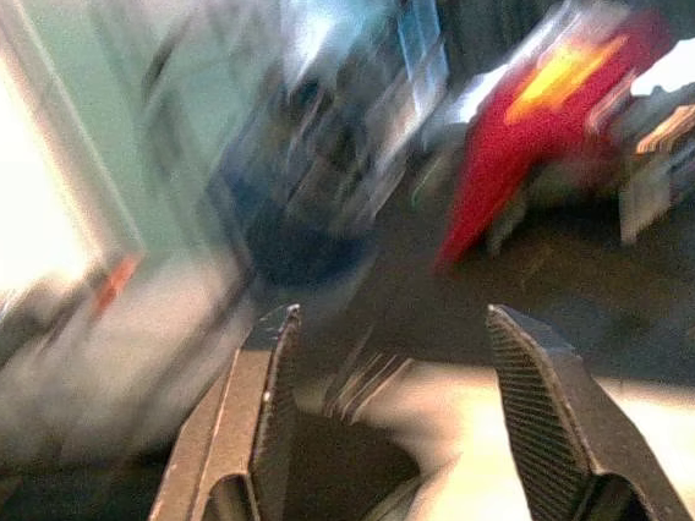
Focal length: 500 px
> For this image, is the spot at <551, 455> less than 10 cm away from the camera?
Yes
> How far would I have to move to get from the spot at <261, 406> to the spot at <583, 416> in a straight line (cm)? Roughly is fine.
5
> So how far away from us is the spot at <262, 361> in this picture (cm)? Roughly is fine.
9
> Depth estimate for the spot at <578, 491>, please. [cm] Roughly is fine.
7
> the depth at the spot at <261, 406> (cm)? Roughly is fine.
8
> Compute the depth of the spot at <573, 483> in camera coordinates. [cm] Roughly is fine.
7
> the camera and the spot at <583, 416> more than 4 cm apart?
Yes
